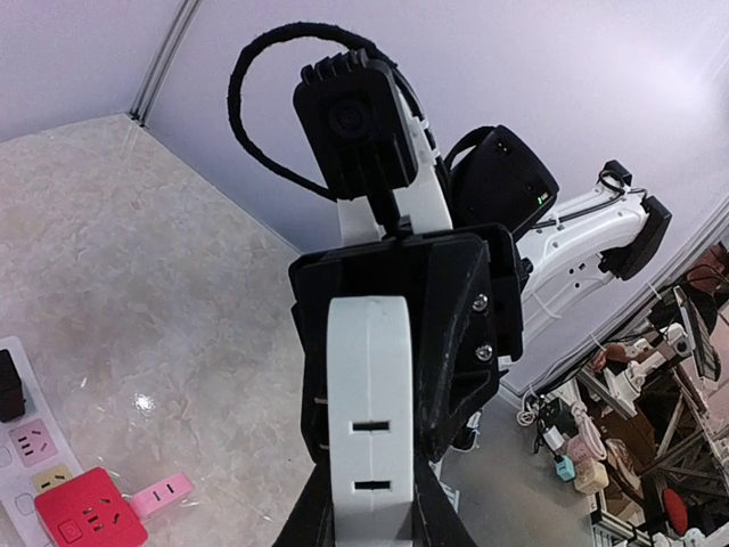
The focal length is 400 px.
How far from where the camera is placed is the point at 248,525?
1.045ft

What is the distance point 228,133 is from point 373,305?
737 millimetres

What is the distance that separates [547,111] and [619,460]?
310.7cm

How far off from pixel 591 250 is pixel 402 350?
1.060ft

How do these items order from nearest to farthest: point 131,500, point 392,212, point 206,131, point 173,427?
point 392,212, point 131,500, point 173,427, point 206,131

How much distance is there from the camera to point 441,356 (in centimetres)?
11.2

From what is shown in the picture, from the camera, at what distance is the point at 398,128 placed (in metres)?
0.134

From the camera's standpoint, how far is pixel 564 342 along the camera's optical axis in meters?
0.730

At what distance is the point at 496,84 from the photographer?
57.1 centimetres

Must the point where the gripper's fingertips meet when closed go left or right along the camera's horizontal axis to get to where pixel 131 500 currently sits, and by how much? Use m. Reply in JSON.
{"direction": "left", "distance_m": 0.157}

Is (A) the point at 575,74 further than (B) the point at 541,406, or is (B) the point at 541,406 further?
(B) the point at 541,406

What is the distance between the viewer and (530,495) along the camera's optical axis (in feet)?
1.902

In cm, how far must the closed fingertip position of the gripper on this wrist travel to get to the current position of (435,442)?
2.0

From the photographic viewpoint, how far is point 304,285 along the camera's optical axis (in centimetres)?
16.3

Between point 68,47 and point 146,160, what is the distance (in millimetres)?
246

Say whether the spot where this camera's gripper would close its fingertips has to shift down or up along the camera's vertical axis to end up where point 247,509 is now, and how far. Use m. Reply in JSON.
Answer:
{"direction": "down", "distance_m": 0.175}

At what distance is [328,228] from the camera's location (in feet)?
2.428

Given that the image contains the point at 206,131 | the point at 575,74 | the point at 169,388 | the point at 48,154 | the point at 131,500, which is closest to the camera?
the point at 131,500

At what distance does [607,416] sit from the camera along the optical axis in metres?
2.810

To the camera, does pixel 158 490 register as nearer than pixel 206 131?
Yes

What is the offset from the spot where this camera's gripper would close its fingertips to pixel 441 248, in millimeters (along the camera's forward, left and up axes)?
(44, -25, 60)

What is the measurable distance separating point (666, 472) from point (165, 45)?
162.68 inches

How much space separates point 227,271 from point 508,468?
0.554m

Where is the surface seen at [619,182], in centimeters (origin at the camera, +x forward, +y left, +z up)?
(34.8, -25.9, 9.3)

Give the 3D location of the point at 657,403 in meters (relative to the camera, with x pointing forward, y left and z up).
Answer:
(3.040, -2.821, -1.250)

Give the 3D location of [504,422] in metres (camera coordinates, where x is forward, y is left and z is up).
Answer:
(0.693, -0.260, -0.277)

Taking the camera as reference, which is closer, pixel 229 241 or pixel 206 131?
pixel 229 241
